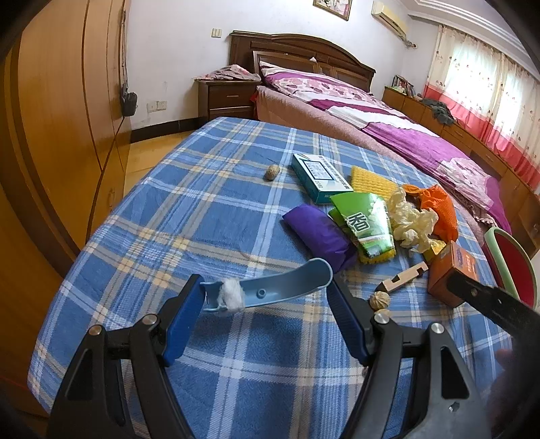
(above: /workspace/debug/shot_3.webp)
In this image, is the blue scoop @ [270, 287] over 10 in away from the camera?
No
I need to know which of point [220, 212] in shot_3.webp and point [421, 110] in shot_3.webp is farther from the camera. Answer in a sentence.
The farther one is point [421, 110] in shot_3.webp.
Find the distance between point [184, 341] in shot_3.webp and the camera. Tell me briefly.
About 2.8 in from the camera.
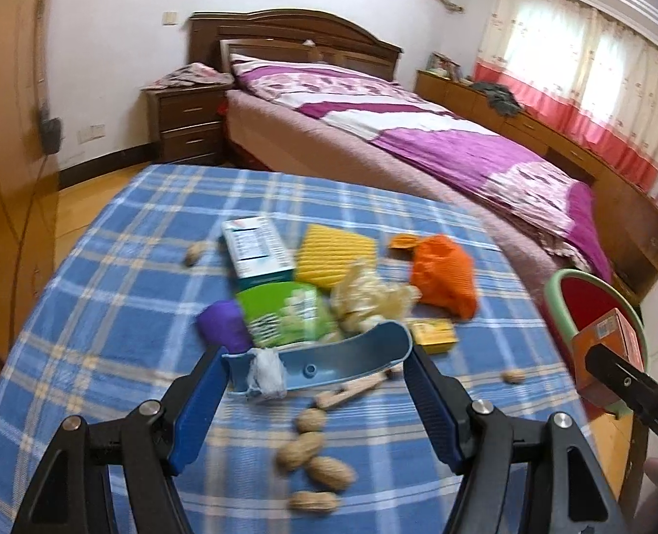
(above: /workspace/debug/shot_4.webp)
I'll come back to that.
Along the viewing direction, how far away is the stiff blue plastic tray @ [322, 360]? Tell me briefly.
Looks like 4.6 in.
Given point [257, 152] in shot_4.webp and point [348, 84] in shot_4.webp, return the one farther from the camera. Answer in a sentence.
I'd go with point [348, 84] in shot_4.webp.
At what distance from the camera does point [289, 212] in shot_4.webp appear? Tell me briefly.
About 14.4 in.
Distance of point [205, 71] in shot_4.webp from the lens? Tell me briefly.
Close to 52.5 in.
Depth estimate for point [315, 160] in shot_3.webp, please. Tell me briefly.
Depth: 10.6 in.
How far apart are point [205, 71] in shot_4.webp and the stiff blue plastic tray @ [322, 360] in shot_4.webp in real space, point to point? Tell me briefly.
Around 71.7 in, point to point.
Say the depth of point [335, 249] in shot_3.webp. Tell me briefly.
Around 6.2 in.
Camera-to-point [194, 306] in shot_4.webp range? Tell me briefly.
About 9.1 in.
